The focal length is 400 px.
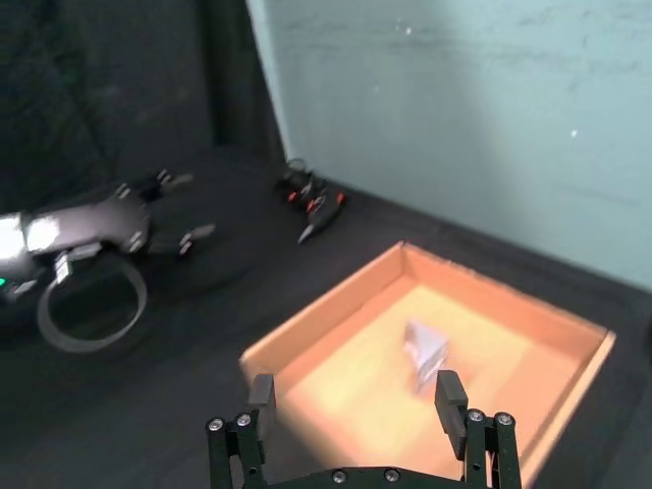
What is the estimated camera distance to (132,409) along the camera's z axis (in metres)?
0.330

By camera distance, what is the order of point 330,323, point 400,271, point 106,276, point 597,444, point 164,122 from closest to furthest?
point 597,444, point 330,323, point 400,271, point 106,276, point 164,122

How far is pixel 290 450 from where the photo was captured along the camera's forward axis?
0.288 metres

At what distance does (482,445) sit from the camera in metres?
0.123

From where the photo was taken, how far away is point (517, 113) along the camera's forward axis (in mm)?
656

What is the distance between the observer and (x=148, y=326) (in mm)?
411

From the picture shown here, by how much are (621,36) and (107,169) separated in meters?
0.913

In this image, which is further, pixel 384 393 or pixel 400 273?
pixel 400 273

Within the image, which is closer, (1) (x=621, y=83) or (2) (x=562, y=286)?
(2) (x=562, y=286)

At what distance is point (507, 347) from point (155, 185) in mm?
363

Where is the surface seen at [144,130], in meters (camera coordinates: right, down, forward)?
(-0.394, -0.249, 0.867)

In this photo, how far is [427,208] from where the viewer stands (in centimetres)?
89.7

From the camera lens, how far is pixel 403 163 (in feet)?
2.910

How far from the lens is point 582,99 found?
1.896ft

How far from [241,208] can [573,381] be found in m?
0.461

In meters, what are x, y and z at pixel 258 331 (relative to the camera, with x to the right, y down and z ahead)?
(-0.065, 0.084, 0.391)

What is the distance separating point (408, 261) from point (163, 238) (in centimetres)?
24.0

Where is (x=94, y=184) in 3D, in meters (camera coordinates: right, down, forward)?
(-0.485, -0.127, 0.836)

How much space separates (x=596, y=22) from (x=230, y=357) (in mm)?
618

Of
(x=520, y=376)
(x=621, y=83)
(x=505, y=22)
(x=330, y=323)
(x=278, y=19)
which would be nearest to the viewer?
(x=520, y=376)

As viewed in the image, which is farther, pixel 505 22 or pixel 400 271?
pixel 505 22

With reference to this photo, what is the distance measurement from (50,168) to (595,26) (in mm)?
940

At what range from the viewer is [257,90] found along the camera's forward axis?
1034 mm
